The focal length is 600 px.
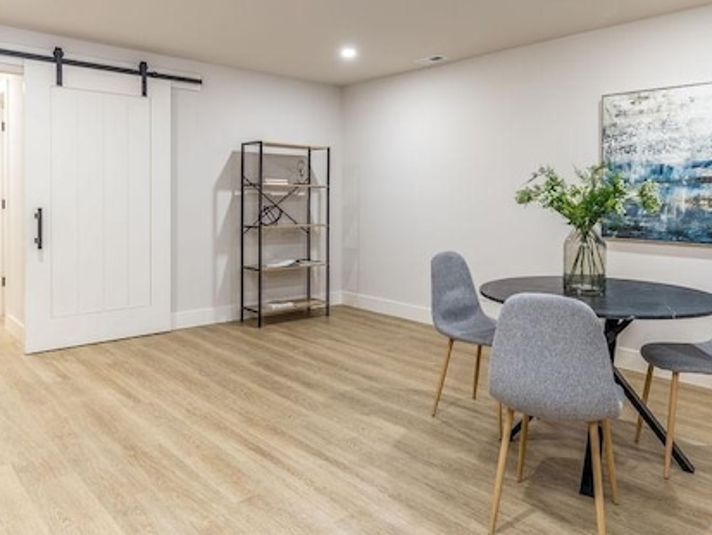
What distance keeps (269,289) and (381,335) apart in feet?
4.72

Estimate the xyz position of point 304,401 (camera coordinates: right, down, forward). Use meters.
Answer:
(-0.31, 0.80, 3.64)

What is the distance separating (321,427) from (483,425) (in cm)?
87

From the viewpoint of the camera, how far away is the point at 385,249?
245 inches

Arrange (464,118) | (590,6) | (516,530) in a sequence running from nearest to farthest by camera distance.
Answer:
(516,530) → (590,6) → (464,118)

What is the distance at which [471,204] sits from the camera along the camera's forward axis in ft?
17.5

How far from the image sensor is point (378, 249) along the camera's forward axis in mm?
6297

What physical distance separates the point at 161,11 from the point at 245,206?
2.24 meters

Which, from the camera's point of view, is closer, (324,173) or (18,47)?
(18,47)

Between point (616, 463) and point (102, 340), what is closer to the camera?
point (616, 463)

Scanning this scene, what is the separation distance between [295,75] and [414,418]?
12.8 feet

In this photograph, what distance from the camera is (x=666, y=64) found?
3971mm

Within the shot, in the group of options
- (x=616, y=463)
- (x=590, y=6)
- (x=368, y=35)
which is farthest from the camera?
(x=368, y=35)

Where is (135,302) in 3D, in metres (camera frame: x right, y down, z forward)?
(-1.89, 0.30, 5.10)

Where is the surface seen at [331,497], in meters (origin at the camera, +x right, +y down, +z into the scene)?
(-0.10, 0.94, 2.49)

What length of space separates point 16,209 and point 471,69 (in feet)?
13.5

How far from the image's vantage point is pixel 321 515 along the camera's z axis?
2.36 m

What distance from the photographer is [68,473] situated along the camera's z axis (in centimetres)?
268

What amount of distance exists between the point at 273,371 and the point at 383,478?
173 cm

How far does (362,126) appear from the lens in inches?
250

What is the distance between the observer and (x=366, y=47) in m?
4.84

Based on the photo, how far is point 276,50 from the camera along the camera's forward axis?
4.96m

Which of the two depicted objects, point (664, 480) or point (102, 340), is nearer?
point (664, 480)
